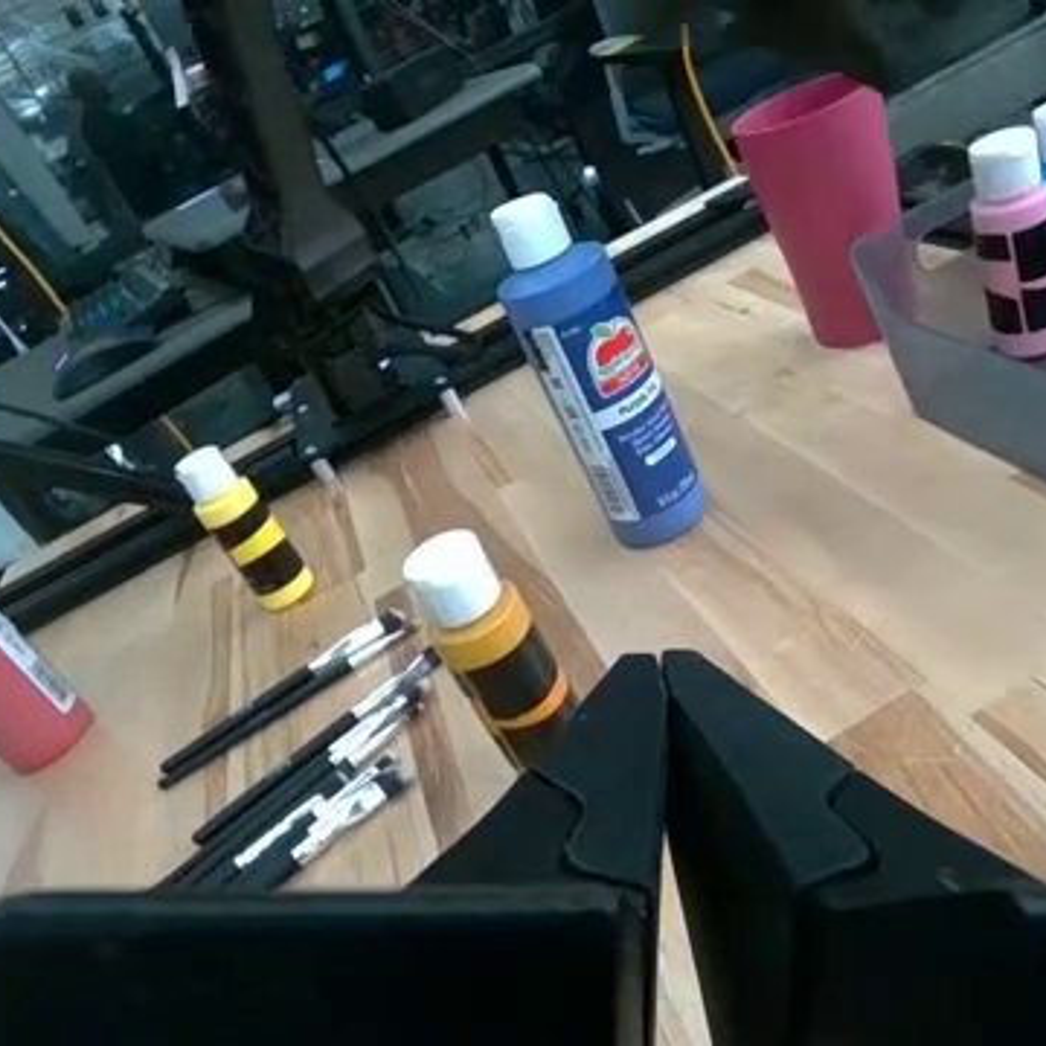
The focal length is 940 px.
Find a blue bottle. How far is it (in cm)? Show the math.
Pixel: (559, 292)
Endpoints: (518, 198), (672, 539)
Size in pixels = √((672 - 518)² + (539 - 198)²) = 374 px
True size ≈ 16.7 cm
Depth = focal length · true size / size in pixels = 940 · 16.7 / 374 = 42.0 cm
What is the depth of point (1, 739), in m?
0.504
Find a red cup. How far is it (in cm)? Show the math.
Pixel: (812, 135)
Endpoints: (773, 236), (896, 192)
Size in pixels = √((896 - 773)² + (236 - 192)²) = 131 px
True size ≈ 6.6 cm
Depth = focal length · true size / size in pixels = 940 · 6.6 / 131 = 47.4 cm
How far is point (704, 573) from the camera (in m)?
0.418
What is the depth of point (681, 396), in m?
0.570
